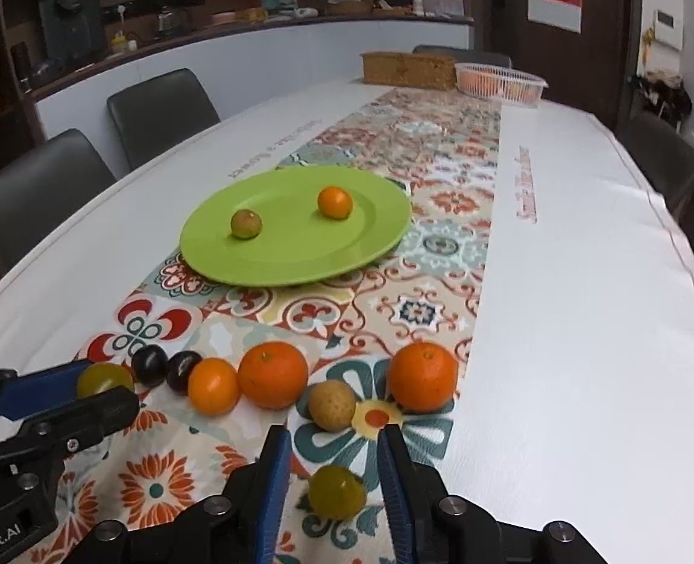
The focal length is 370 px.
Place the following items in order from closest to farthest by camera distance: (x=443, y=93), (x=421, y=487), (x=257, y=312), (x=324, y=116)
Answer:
(x=421, y=487) → (x=257, y=312) → (x=324, y=116) → (x=443, y=93)

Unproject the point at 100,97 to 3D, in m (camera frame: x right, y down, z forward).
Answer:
(-0.731, -0.599, 0.852)

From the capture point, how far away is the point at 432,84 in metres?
0.912

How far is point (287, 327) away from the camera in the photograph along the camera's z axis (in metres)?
0.257

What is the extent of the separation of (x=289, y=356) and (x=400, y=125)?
551 millimetres

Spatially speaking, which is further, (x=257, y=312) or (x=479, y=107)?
(x=479, y=107)

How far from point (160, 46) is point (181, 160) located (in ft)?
2.730

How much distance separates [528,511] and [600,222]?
0.357 metres

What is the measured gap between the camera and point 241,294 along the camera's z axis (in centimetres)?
28.9

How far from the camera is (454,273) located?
29.6 cm

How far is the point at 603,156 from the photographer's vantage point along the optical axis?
1.856ft

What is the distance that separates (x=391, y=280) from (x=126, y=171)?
1093mm

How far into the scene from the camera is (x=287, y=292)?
0.286 m

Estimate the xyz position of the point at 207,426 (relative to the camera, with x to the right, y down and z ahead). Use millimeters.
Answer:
(-83, 85, 198)

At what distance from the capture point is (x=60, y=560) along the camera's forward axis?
0.393ft

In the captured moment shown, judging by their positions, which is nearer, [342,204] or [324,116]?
[342,204]

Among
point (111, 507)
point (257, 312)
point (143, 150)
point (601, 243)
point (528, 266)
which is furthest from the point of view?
point (143, 150)

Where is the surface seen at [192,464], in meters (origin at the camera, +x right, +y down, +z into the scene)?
(-0.088, 0.101, 0.179)

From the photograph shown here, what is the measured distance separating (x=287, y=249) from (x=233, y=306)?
7.4 centimetres

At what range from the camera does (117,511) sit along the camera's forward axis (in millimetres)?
152

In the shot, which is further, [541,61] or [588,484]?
[541,61]

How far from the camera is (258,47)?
56.94 inches
